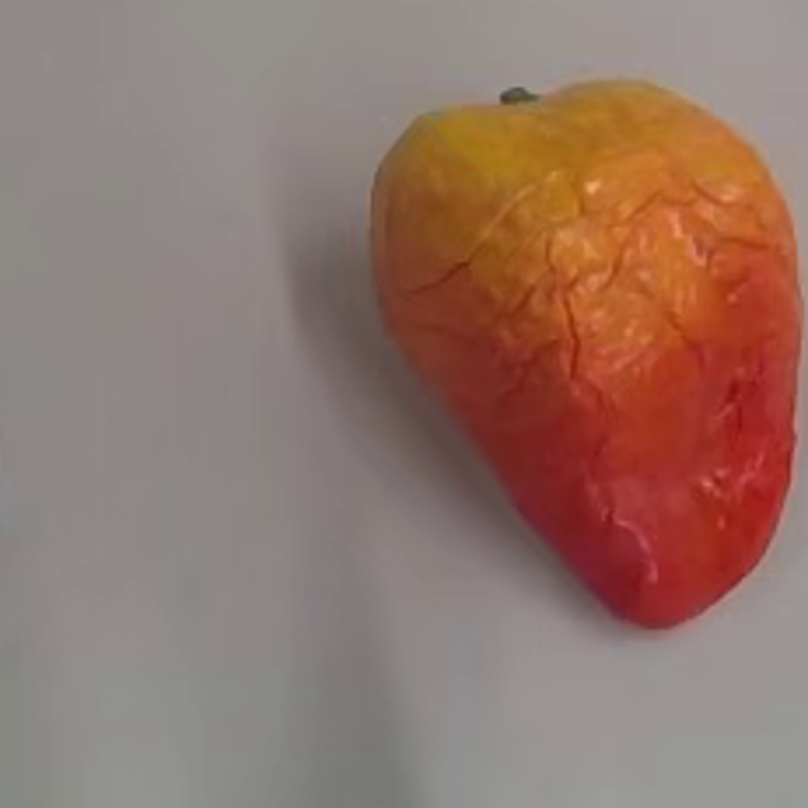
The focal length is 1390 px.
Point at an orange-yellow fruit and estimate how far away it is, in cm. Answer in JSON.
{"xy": [582, 250], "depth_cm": 16.8}
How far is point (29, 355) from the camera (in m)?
0.20
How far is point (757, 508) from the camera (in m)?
0.18
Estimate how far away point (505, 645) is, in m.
0.19
